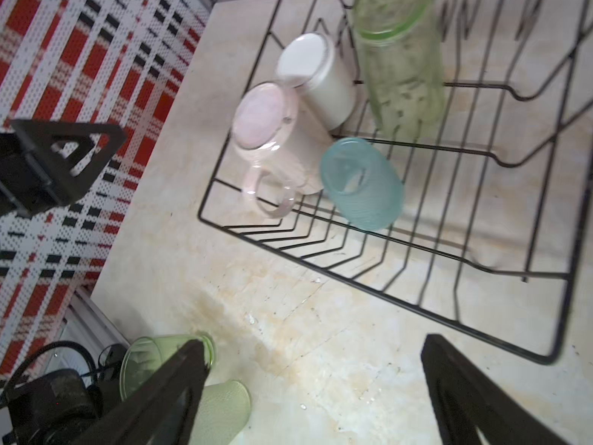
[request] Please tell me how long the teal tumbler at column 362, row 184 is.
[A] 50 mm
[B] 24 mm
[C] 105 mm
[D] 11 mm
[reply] C
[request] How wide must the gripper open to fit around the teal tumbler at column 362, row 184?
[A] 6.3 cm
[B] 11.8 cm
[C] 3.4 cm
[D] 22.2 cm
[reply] A
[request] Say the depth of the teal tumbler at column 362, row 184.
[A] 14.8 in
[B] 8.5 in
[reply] B
